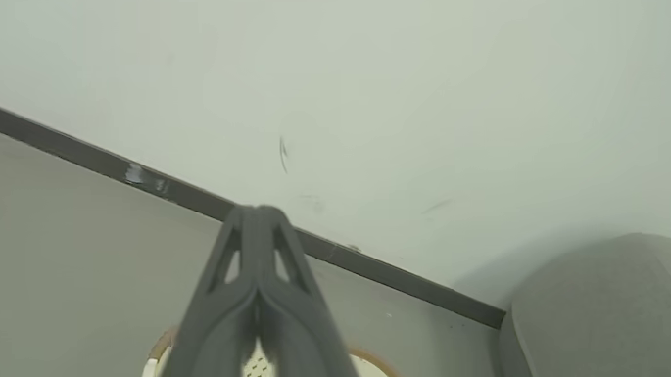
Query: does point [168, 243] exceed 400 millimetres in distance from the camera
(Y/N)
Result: Y
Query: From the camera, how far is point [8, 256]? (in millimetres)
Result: 531 millimetres
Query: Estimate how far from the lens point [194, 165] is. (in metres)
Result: 0.718 metres
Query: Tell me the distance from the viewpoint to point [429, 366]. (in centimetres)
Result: 77.8 centimetres
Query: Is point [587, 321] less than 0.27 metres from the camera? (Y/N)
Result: N
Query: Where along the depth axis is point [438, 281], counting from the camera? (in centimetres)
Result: 87.5 centimetres
